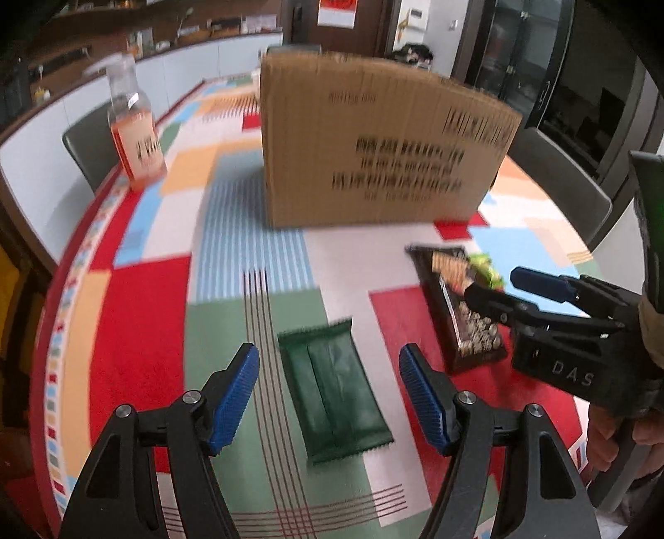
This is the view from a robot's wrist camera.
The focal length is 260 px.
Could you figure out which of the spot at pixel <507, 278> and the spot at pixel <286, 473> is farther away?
The spot at pixel <507, 278> is deeper.
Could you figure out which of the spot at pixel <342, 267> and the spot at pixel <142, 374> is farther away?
The spot at pixel <342, 267> is deeper.
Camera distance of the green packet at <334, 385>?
150 millimetres.
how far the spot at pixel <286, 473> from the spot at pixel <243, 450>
30 millimetres
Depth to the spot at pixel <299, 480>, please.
It's 121 millimetres away.
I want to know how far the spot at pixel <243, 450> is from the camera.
About 128 millimetres.
